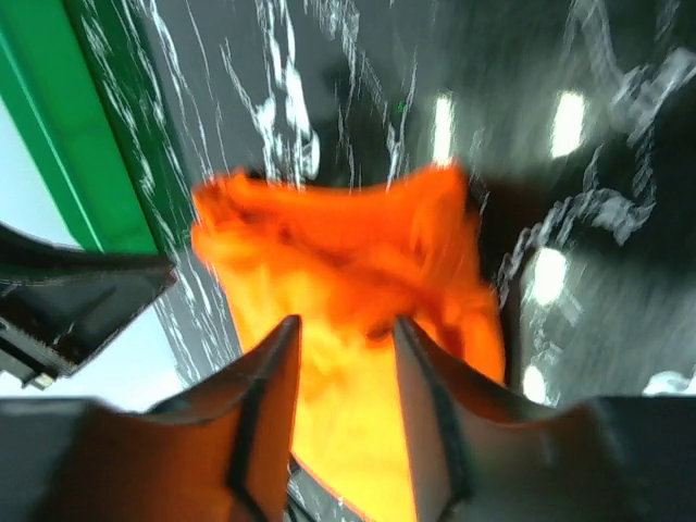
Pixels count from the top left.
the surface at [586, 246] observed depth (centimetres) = 13.5
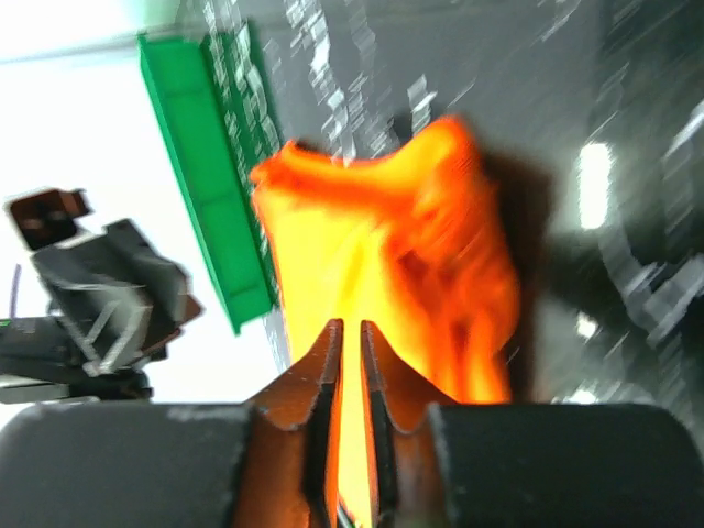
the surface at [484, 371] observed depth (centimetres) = 13.0
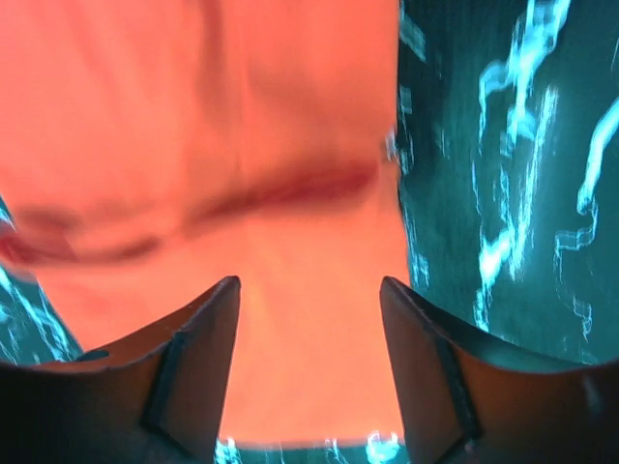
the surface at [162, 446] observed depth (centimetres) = 7.4
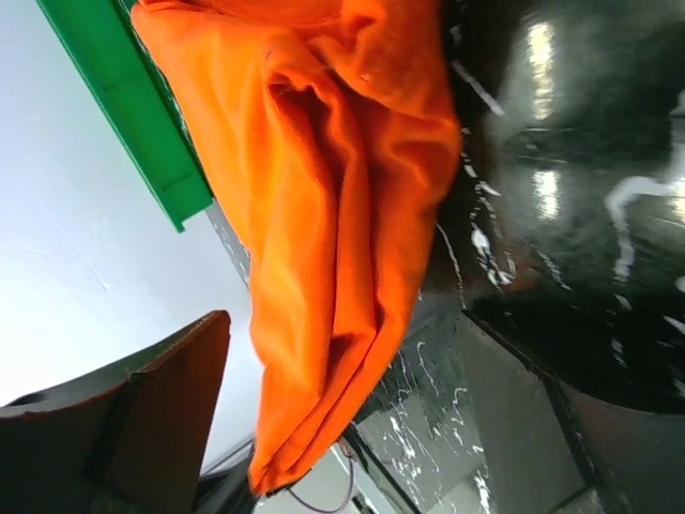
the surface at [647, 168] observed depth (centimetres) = 7.2
